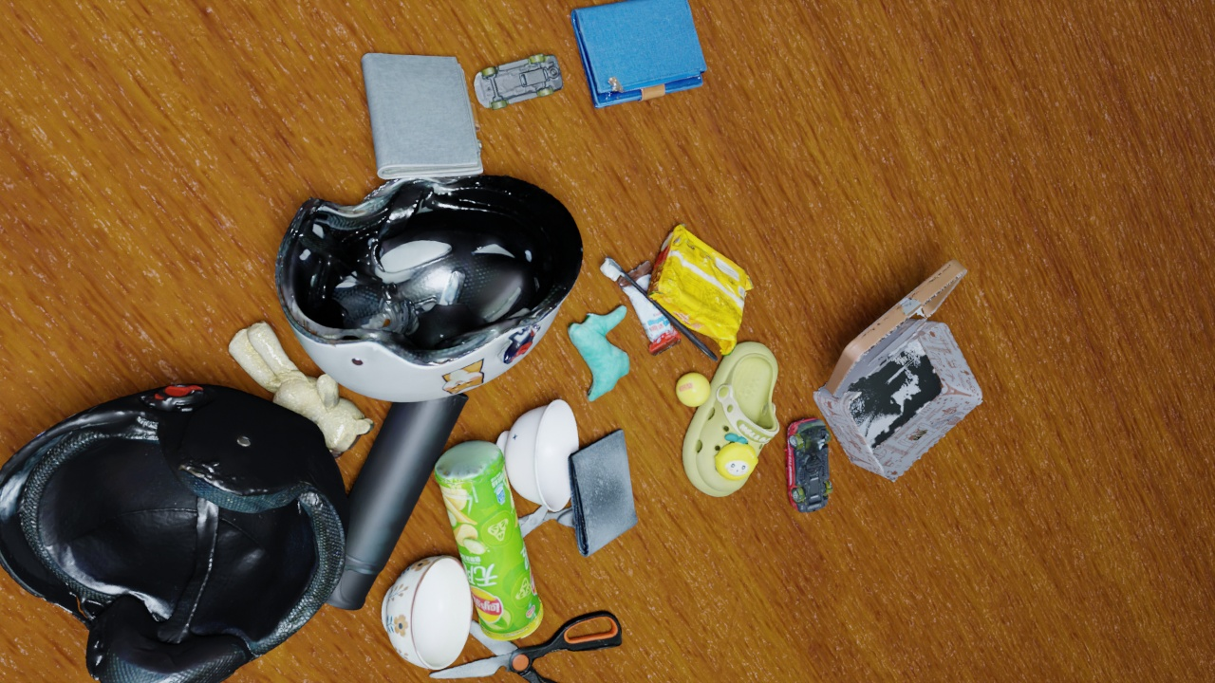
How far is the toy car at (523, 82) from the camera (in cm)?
89.4
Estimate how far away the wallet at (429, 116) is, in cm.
84.7
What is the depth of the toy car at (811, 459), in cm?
108.2
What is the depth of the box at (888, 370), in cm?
105.5
